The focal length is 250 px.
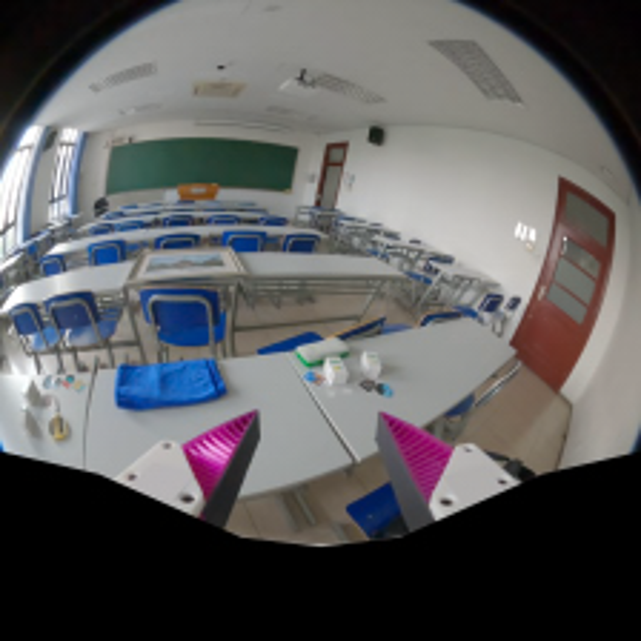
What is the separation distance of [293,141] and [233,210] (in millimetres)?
4297

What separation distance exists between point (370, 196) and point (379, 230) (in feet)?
3.685

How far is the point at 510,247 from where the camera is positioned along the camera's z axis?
8.967ft

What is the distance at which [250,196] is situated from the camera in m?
6.251

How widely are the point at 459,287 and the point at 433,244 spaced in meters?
1.095

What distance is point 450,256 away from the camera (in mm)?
3474

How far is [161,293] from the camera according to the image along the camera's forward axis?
87.8 cm

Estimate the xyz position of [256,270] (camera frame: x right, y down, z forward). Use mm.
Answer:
(-341, -259, 1274)

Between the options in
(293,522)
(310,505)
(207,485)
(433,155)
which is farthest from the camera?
(433,155)

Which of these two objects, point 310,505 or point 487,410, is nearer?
point 310,505

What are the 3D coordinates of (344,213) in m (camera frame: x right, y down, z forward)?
(0.596, -2.646, 5.833)

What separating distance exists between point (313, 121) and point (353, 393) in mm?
6491

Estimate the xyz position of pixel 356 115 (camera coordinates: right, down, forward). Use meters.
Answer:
(0.726, -4.175, 3.798)

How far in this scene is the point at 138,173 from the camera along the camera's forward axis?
405.8 centimetres

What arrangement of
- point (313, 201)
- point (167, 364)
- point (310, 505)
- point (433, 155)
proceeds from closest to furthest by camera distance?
1. point (167, 364)
2. point (310, 505)
3. point (433, 155)
4. point (313, 201)

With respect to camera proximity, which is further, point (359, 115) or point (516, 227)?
point (359, 115)

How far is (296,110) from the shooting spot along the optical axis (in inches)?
150.46

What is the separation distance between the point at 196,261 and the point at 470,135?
4457 mm

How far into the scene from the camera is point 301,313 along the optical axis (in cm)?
262.2

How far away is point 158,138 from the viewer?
151.70 inches

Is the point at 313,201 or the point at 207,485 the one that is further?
the point at 313,201

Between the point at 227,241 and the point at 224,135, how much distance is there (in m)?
5.418

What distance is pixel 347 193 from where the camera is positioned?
5.636m
